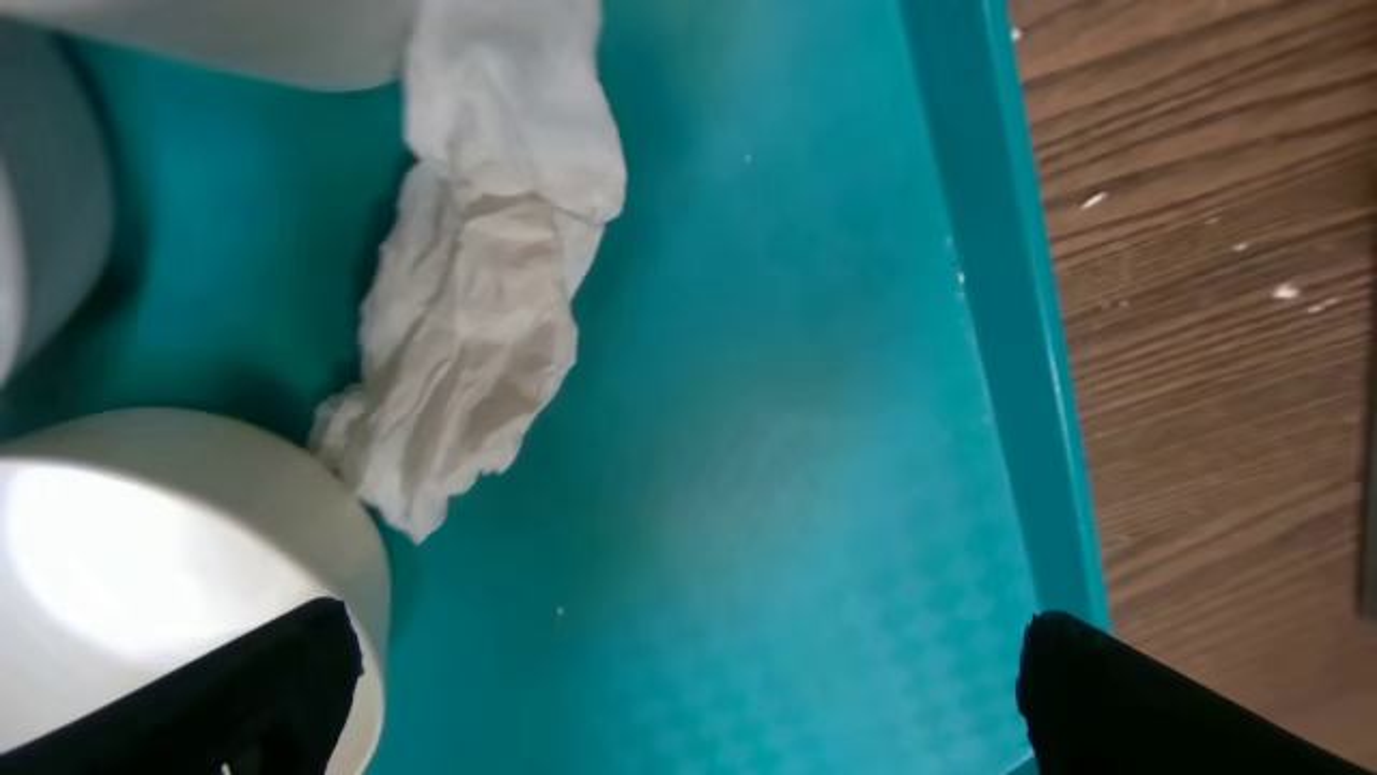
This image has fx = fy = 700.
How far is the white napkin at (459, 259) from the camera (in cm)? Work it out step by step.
Physical span ≈ 4.2 cm
Edges: (385, 241), (575, 288)
Span in the image = sqrt((575 - 385)^2 + (288 - 241)^2) = 196 px
Depth = focal length * physical span / span in the image = 700 * 4.2 / 196 = 15.0 cm
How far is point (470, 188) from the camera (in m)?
0.144
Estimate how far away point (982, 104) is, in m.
0.153
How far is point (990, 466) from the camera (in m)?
0.208
